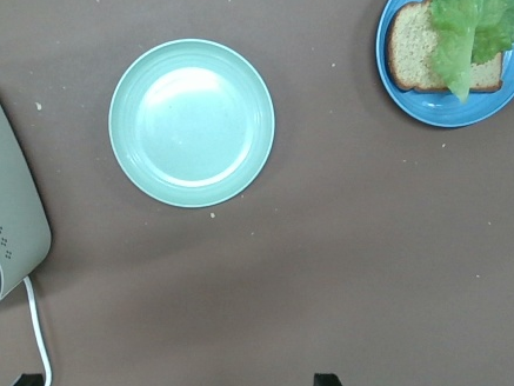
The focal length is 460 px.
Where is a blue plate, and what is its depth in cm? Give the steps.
Pixel: (191, 112)
Edge pixels: (191, 39), (191, 206)
Span in pixels = 206 − 39 = 167 px
Real span ≈ 19.9 cm
Distance from the camera = focal length × real span ÷ span in pixels = 460 × 19.9 ÷ 167 = 54.8 cm
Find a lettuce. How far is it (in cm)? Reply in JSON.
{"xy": [479, 8], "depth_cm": 51.6}
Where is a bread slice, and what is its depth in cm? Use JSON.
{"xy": [411, 38], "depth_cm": 54.0}
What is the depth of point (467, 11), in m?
0.516
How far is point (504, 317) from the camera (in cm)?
64.0
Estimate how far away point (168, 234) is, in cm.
59.6
